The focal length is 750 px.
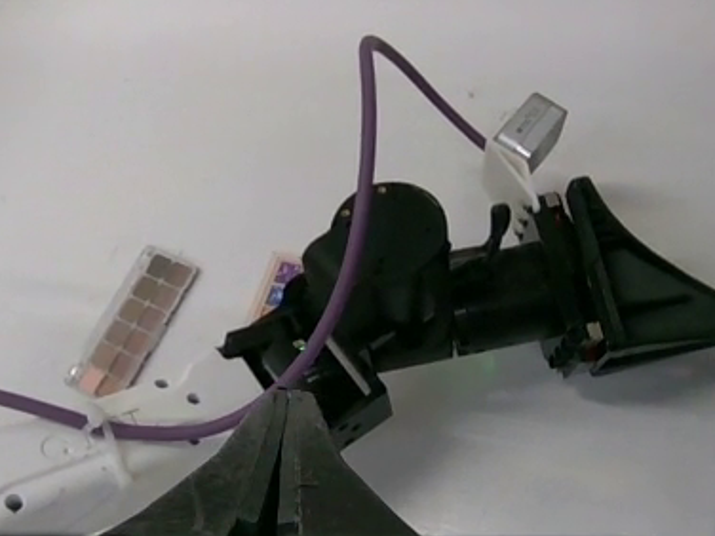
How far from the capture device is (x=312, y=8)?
0.687 meters

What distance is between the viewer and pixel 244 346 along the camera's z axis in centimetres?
39.3

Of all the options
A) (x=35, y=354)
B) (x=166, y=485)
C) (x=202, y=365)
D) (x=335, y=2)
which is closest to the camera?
(x=166, y=485)

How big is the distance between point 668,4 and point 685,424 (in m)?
0.324

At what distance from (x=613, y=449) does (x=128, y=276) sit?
1.275 ft

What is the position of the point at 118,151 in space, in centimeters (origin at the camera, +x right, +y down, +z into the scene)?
(-21.8, -10.6, 67.6)

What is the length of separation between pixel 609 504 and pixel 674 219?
7.61 inches

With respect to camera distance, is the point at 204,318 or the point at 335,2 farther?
the point at 335,2

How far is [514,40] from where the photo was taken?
0.607 metres

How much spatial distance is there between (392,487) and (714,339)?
209mm

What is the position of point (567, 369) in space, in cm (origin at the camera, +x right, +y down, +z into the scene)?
(12.1, 5.9, 43.5)

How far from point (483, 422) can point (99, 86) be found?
0.496 metres

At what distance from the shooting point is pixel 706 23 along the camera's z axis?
0.565 m

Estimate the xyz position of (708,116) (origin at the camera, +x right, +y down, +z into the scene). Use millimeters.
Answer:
(240, -103, 531)

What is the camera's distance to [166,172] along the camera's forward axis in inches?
25.45

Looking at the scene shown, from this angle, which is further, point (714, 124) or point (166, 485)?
point (714, 124)

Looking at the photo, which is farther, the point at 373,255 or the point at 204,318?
the point at 204,318

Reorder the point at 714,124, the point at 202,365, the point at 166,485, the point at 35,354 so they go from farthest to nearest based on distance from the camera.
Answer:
the point at 35,354 → the point at 714,124 → the point at 202,365 → the point at 166,485

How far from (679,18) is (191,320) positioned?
0.430 m

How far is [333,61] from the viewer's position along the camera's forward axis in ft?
2.131

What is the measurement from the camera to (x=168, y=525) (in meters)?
0.079

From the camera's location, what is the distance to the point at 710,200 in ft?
1.649

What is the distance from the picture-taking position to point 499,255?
42.5 cm
